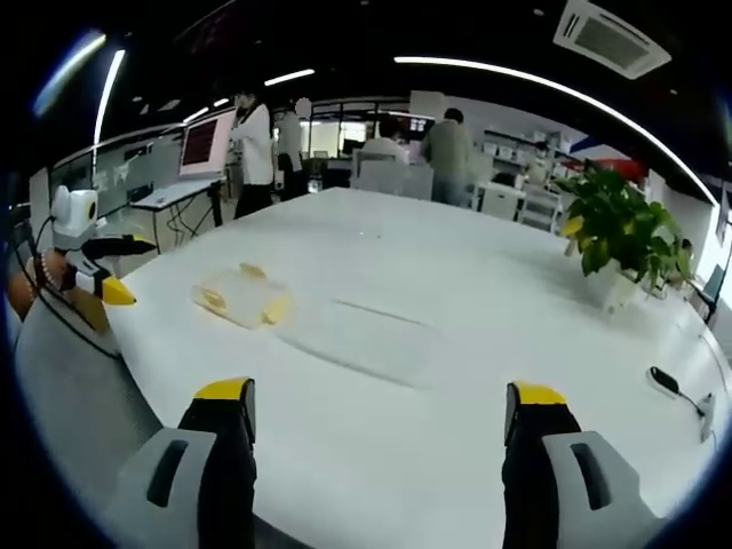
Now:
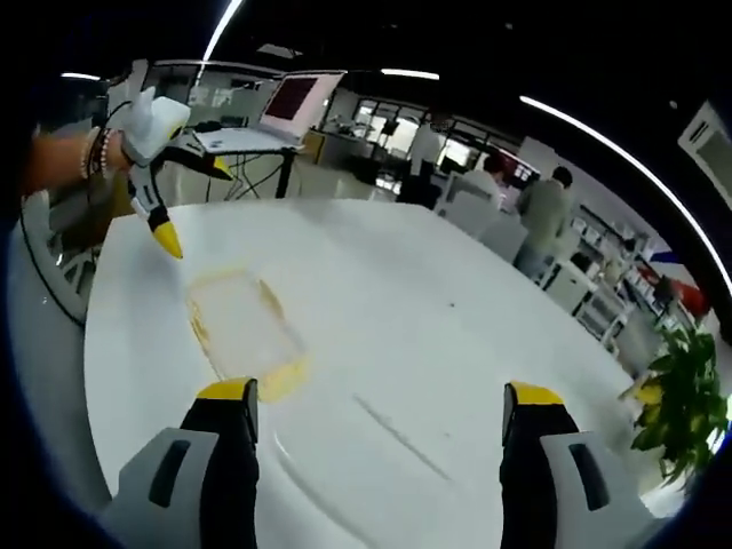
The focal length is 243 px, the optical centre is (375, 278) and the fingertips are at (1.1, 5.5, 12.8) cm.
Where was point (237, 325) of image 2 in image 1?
[237, 295]
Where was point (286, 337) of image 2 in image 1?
[273, 289]
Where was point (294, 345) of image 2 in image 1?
[280, 290]
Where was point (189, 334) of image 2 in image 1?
[205, 314]
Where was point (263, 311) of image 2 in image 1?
[251, 282]
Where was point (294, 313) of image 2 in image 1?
[272, 275]
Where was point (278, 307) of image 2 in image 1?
[261, 274]
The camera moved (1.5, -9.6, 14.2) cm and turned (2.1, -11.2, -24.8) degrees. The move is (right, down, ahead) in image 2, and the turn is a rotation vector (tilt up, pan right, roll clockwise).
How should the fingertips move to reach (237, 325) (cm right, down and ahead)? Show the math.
Match in image 1: (237, 295)
Lens distortion: too large to triangulate
Depth by eye ≈ 25.2 cm
Right of the camera ≈ -16.5 cm
Down from the camera ≈ 5.7 cm
From the fingertips = (right, down, depth) - fingertips = (-16.5, 5.7, 25.2) - (1.1, 5.5, 12.8) = (-17.6, 0.2, 12.4) cm
Would closing now pinch that exact spot? no
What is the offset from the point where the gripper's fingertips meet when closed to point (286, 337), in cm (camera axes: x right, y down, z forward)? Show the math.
Match in image 1: (273, 289)
Lens distortion: too large to triangulate
Depth by eye ≈ 26.9 cm
Right of the camera ≈ -10.6 cm
Down from the camera ≈ 7.1 cm
From the fingertips = (right, down, depth) - fingertips = (-10.6, 7.1, 26.9) - (1.1, 5.5, 12.8) = (-11.7, 1.6, 14.1) cm
Would closing now pinch that exact spot? no
